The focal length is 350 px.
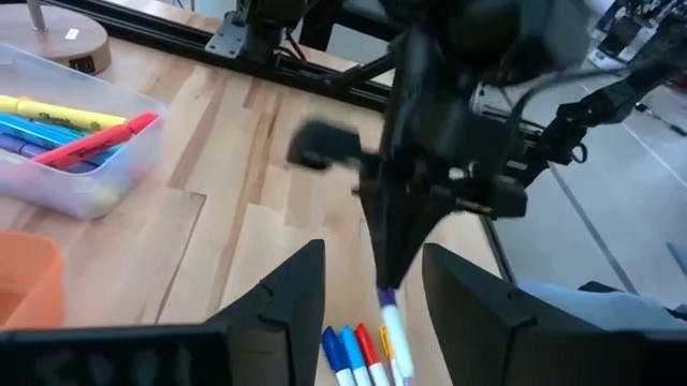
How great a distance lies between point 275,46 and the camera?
578 mm

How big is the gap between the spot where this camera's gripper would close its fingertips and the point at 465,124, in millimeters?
130

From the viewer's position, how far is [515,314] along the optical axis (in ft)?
0.208

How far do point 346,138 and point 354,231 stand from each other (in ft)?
0.643

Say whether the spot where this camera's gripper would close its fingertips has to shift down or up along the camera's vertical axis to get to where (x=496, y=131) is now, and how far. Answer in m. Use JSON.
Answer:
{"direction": "up", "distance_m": 0.058}

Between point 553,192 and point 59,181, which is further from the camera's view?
point 553,192

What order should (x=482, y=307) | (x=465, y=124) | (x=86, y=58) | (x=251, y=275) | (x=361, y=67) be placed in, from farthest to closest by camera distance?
(x=361, y=67) > (x=86, y=58) > (x=251, y=275) > (x=465, y=124) > (x=482, y=307)

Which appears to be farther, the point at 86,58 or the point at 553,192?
the point at 553,192

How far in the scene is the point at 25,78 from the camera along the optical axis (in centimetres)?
35.7

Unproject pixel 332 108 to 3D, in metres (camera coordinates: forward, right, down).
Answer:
(0.589, -0.024, -0.148)

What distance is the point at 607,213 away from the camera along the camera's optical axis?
2.433 meters

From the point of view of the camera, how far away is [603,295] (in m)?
0.687

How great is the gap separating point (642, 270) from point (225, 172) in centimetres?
259.4

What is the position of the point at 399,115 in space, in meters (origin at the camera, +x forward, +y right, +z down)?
(0.248, 0.038, -0.058)

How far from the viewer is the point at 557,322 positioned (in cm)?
6.1

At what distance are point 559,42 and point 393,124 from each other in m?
0.110

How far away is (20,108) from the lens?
0.336 m

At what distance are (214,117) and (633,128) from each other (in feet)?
16.826

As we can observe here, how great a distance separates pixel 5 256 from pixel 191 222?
137mm

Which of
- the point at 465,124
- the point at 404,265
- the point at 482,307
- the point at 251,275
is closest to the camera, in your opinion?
the point at 482,307

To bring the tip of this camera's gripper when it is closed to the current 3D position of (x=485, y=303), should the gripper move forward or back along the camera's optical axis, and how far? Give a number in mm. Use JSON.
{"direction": "back", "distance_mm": 41}

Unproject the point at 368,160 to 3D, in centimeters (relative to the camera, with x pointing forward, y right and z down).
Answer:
(24.3, 1.5, -2.5)

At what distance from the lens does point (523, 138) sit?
71.8 centimetres

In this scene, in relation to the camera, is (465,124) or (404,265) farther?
(404,265)

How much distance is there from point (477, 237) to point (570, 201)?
2409mm

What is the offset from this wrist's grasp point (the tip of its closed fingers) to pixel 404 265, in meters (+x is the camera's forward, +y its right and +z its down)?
(0.148, 0.033, 0.032)

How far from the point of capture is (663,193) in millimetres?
3014
